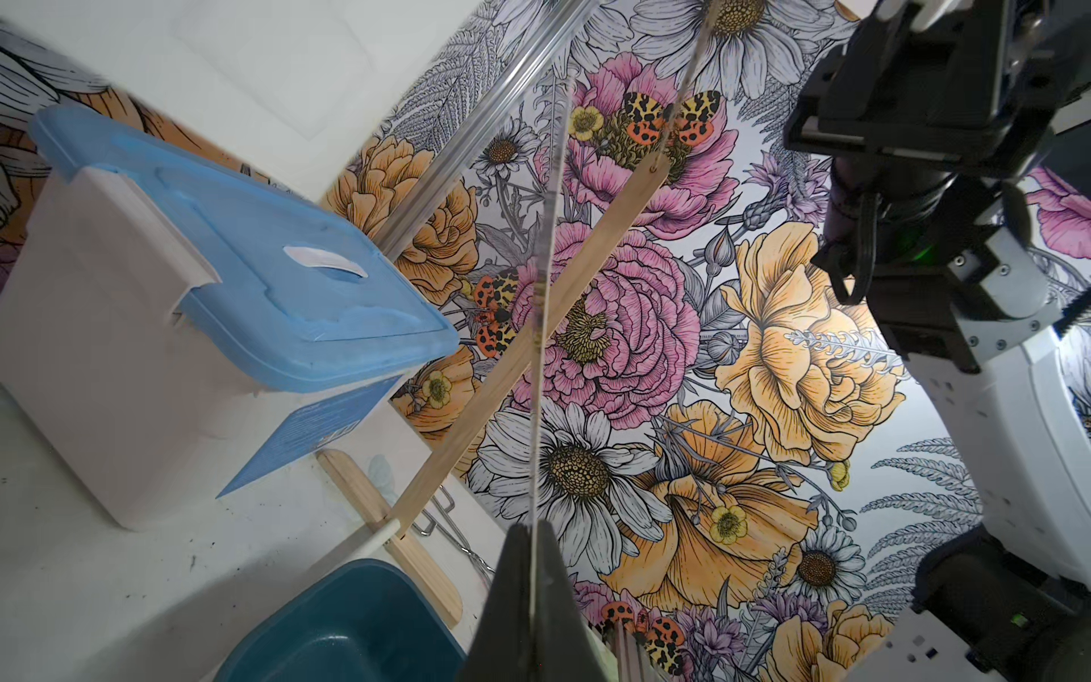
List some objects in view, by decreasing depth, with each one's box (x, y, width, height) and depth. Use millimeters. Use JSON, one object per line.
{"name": "metal tongs", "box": [413, 485, 82, 103], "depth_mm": 512}
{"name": "wooden stick", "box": [315, 449, 148, 178], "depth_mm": 414}
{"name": "wooden stick", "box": [392, 153, 278, 376], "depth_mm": 368}
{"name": "teal plastic bin", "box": [215, 559, 249, 123], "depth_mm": 311}
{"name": "white box blue lid", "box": [30, 105, 429, 288], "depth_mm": 246}

